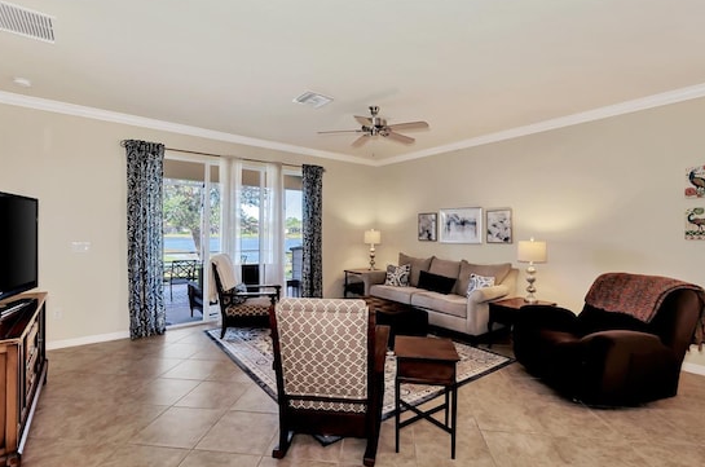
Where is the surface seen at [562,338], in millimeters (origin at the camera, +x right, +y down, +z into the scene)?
(1895, 947, 3177)

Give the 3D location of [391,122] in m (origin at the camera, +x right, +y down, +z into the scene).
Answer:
(0.51, -1.47, 4.63)

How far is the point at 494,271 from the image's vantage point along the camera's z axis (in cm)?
488

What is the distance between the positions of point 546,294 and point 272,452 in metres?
3.98

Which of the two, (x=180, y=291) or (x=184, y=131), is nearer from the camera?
(x=184, y=131)

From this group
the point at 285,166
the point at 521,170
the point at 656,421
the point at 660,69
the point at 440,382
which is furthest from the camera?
the point at 285,166

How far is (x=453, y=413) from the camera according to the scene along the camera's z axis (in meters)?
2.13

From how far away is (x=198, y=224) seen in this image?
5.26 metres

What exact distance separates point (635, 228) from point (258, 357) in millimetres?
4449

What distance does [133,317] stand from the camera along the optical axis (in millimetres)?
4520

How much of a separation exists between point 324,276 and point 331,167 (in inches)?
79.3

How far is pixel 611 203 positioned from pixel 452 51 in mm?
2788

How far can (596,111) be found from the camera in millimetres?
4175

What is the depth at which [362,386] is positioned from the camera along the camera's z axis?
2.12m

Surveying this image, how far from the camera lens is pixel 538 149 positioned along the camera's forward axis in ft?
15.6

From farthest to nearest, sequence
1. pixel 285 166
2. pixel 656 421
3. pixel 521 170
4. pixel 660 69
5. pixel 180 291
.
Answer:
pixel 180 291 > pixel 285 166 > pixel 521 170 > pixel 660 69 > pixel 656 421

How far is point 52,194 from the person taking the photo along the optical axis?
13.5ft

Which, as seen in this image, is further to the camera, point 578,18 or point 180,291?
point 180,291

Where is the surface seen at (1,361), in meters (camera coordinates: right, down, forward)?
(-1.84, 0.67, 1.85)

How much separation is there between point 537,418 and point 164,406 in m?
2.92

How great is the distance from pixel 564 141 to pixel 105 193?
588cm

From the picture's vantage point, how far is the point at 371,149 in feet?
20.6

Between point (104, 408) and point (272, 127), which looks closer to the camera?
point (104, 408)
